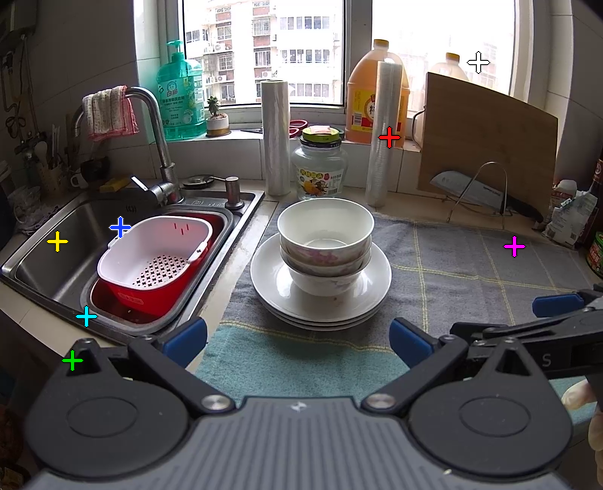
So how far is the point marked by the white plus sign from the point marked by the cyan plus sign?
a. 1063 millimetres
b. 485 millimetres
a.
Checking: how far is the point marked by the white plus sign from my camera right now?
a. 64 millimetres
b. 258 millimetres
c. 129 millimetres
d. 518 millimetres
d.
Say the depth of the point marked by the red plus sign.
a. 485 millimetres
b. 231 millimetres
a.
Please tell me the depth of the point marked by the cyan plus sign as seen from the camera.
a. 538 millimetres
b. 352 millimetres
b.
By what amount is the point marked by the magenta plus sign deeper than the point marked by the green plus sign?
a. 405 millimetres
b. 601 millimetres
a.
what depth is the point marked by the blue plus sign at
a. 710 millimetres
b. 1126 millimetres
a.
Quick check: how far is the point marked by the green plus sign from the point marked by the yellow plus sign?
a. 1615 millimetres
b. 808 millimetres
b.
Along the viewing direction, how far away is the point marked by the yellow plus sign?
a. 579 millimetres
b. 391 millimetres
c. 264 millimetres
a.
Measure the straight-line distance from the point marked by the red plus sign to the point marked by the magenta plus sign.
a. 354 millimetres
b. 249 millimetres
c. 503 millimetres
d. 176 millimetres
a.
